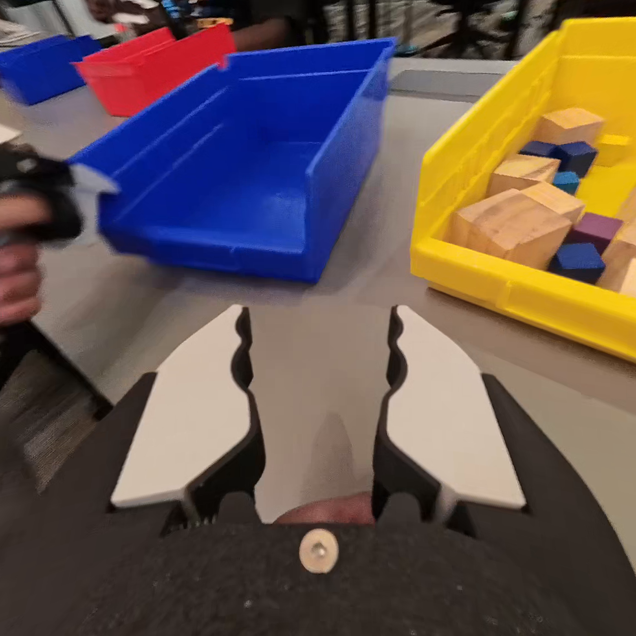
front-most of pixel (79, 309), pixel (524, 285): Pixel (524, 285).
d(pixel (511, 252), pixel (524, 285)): 1.1 inches.
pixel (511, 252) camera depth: 7.8 inches.
